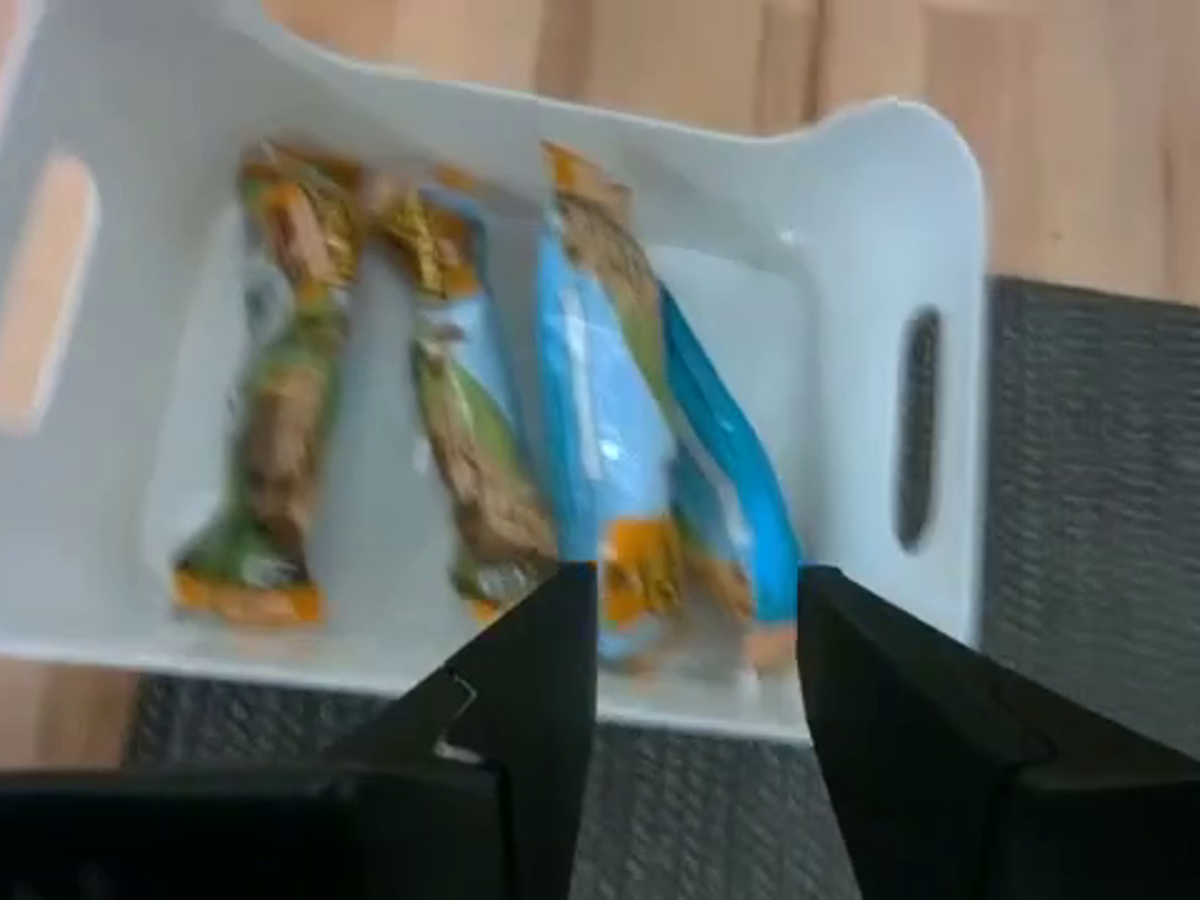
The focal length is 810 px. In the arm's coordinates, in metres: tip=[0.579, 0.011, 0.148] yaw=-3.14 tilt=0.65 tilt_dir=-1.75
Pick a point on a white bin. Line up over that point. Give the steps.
White bin: pixel (808, 228)
Where the gripper would land: (613, 645)
Offset right in the image: about 0.052 m
Offset up in the image: about 0.112 m
Image right, in the arm's axes = (cos(yaw), sin(yaw)) = (cos(-3.14), sin(-3.14)) = (-1.000, -0.002)
Image up, in the arm's axes = (-sin(yaw), cos(yaw)) = (0.002, -1.000)
Move = offset right * image right + offset up * image up = 0.052 * (-1.000, -0.002) + 0.112 * (0.002, -1.000) = (-0.052, -0.112) m
Target = tip + move = (0.579, 0.011) + (-0.052, -0.112) = (0.527, -0.101) m
Length of the move = sqrt((-0.052)^2 + (-0.112)^2) = 0.123 m
Lined up before moving (within 0.02 m)? 0.123 >= 0.02, so no
